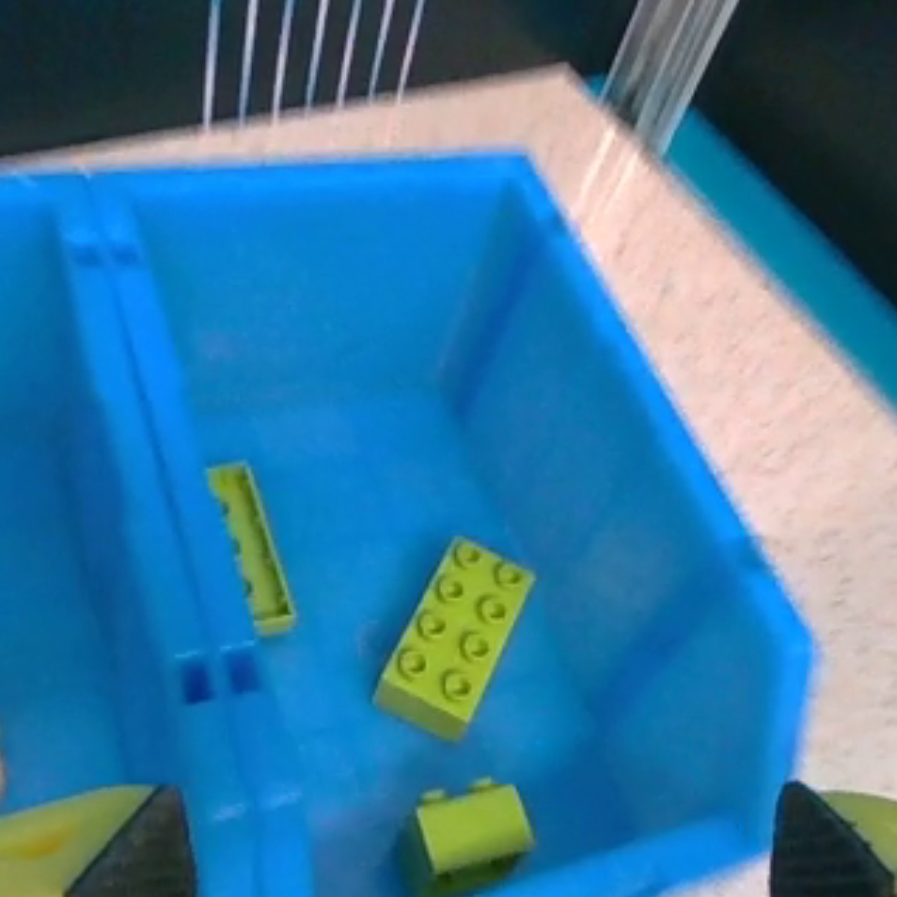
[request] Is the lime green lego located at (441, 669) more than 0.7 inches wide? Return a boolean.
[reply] True
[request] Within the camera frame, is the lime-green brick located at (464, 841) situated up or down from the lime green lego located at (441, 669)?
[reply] Down.
